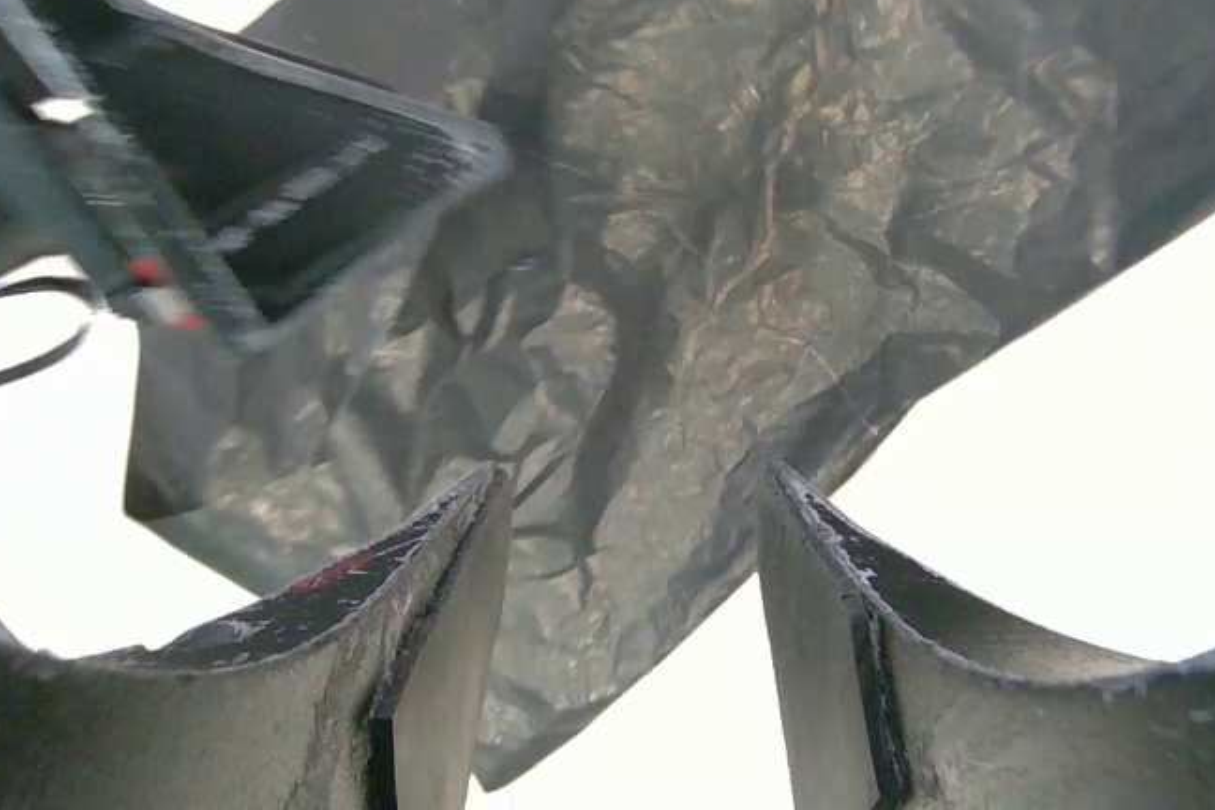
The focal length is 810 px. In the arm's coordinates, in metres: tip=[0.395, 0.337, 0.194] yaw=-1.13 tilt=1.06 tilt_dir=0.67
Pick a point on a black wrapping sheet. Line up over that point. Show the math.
Black wrapping sheet: pixel (865, 117)
Where the gripper would land: (805, 481)
Offset right in the picture ≈ 0.034 m
Offset up in the picture ≈ 0.107 m
Picture right, in the arm's axes = (cos(yaw), sin(yaw)) = (cos(-1.13), sin(-1.13)) = (0.427, -0.904)
Picture up, in the arm's axes = (-sin(yaw), cos(yaw)) = (0.904, 0.427)
Move = offset right × picture right + offset up × picture up = 0.034 × (0.427, -0.904) + 0.107 × (0.904, 0.427) = (0.111, 0.015) m
New position = tip + move = (0.395, 0.337) + (0.111, 0.015) = (0.506, 0.352) m
Distance to move = √(0.111² + 0.015²) = 0.112 m
Lined up to begin with (within 0.02 m)? 0.112 ≥ 0.02, so no
